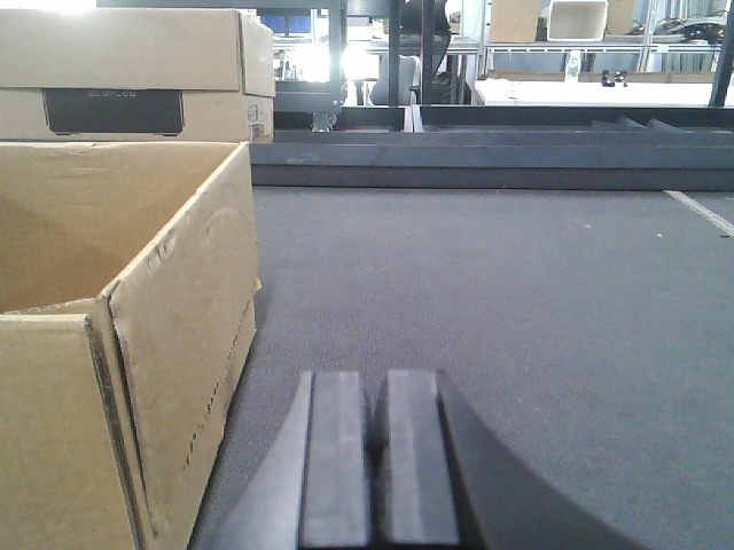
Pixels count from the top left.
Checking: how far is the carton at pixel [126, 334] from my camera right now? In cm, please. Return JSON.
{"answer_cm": 23.8}
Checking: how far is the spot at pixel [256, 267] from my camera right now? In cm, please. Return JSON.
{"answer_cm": 53.5}
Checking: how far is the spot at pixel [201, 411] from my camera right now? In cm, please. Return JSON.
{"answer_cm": 35.4}
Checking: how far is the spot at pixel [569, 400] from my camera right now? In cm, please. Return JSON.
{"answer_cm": 46.9}
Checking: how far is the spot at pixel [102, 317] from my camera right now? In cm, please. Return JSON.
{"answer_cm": 23.1}
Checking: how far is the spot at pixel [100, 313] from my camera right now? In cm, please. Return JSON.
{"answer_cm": 23.0}
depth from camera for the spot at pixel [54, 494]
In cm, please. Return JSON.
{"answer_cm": 25.4}
